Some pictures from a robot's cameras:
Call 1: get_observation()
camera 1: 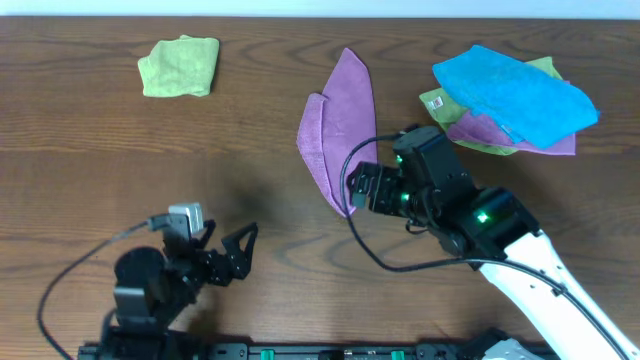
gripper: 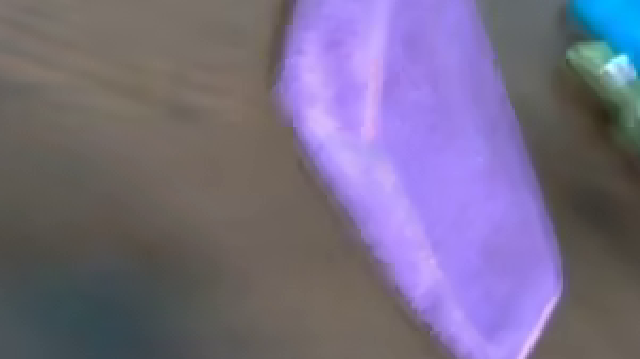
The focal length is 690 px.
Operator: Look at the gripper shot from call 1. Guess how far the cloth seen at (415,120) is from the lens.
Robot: 0.407m
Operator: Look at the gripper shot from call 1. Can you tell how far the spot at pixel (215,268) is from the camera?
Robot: 0.306m
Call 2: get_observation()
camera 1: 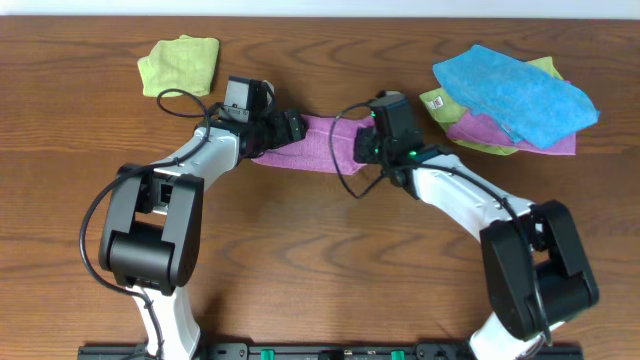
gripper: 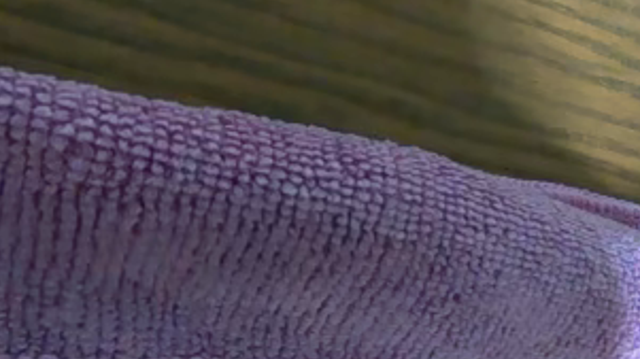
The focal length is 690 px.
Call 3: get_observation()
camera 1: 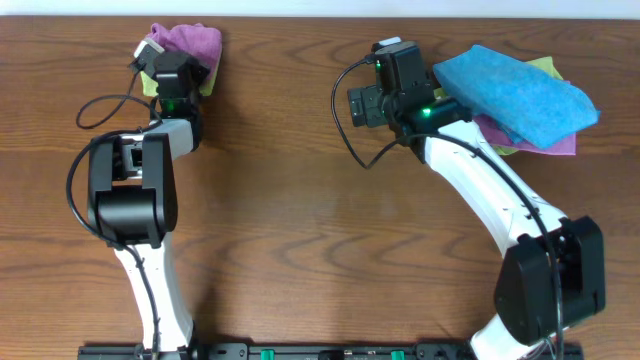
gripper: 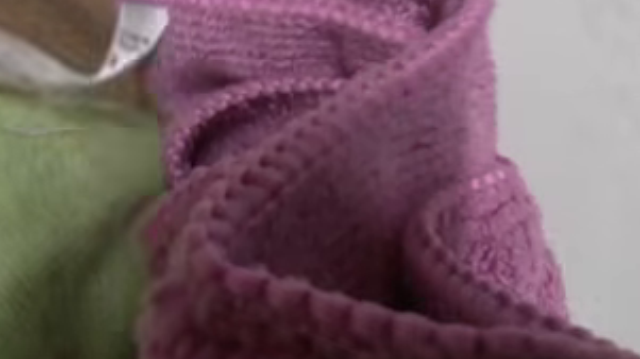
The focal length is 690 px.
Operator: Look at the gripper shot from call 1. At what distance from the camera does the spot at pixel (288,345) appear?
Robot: 0.302m
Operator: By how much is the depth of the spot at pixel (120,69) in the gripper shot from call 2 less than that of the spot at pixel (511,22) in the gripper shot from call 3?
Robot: 0.137m
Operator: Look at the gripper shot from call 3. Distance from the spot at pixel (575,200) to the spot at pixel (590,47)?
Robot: 0.056m
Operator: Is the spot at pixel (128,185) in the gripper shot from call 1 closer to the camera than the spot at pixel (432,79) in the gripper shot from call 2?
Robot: no
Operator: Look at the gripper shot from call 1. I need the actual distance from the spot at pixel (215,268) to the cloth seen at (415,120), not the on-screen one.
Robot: 0.162m
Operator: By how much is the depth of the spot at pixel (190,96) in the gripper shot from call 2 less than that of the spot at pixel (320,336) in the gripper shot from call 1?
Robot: 0.202m
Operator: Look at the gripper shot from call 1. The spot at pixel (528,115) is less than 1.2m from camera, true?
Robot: yes
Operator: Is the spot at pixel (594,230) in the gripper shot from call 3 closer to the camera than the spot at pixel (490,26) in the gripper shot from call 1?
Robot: yes
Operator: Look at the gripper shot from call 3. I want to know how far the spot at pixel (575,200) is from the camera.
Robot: 0.252m
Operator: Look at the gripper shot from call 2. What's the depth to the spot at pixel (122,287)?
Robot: 0.088m
